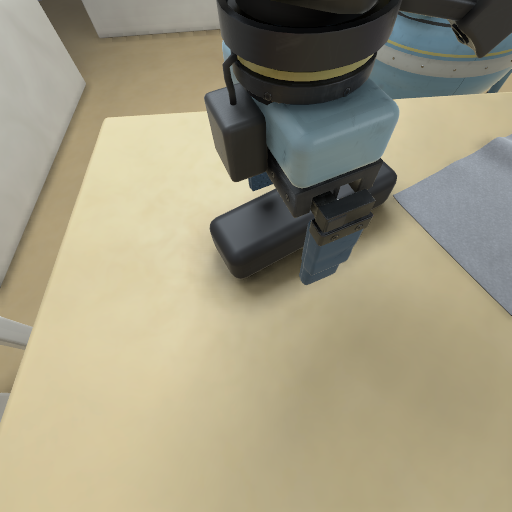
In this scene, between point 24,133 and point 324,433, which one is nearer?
point 324,433

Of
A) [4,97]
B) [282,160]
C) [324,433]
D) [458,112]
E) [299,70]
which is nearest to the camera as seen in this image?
[299,70]

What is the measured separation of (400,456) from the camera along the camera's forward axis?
22.2cm

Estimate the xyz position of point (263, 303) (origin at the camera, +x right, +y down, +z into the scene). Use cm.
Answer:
(0.7, 4.7, 28.5)

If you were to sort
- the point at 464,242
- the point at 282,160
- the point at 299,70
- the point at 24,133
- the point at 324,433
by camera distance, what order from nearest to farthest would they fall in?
the point at 299,70, the point at 282,160, the point at 324,433, the point at 464,242, the point at 24,133

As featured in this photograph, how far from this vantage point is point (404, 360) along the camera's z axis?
254 mm

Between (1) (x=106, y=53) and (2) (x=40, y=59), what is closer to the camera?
(2) (x=40, y=59)

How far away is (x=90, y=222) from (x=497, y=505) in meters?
0.46

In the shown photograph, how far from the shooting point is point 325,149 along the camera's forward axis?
115 millimetres

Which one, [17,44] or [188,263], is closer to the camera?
[188,263]

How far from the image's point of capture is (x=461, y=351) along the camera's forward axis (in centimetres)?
25.5

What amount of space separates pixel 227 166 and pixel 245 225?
0.390ft

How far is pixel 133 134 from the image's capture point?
0.41 meters

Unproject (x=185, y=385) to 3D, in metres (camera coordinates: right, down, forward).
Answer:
(-0.063, 0.115, 0.254)

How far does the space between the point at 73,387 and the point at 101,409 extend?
0.04 meters

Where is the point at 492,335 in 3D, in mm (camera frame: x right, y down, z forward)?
(215, 72, 259)

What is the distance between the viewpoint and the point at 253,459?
0.742 feet

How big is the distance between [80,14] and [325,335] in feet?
9.93

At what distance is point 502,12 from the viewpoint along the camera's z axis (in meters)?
0.12

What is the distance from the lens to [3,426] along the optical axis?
0.810 feet

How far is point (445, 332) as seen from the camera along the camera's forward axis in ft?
0.86

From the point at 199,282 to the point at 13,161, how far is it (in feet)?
4.52

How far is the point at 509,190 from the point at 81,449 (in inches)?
19.96
